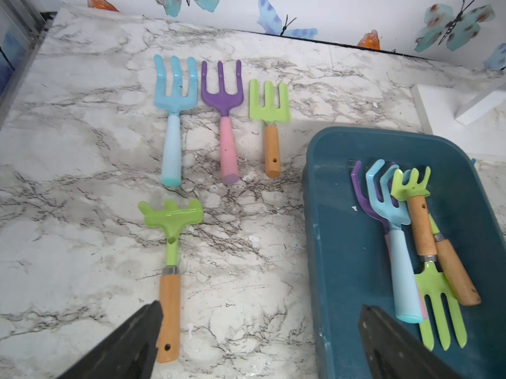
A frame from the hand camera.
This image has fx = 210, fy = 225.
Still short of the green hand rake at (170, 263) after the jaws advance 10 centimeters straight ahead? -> yes
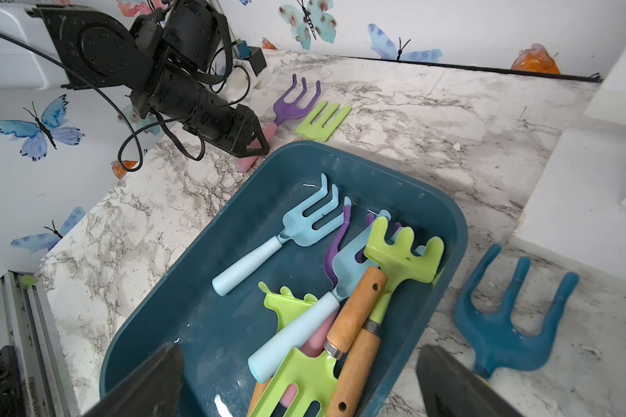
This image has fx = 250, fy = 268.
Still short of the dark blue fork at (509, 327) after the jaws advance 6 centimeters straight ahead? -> yes
